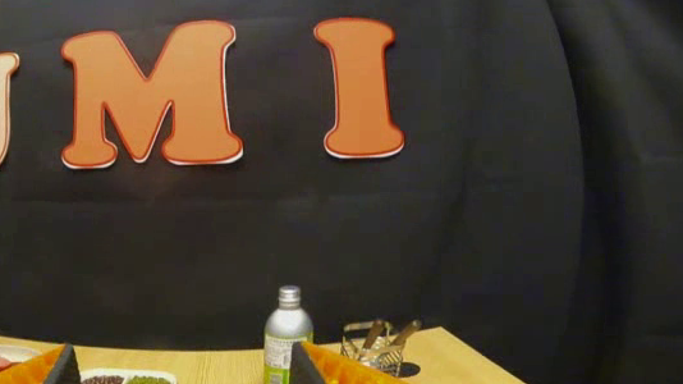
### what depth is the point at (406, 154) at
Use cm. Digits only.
83.4

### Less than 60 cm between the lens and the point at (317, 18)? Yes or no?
no

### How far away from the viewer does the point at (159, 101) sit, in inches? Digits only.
28.7

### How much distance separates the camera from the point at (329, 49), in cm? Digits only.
80.6

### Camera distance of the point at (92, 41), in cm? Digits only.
70.6

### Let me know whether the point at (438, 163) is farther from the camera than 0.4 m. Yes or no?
yes

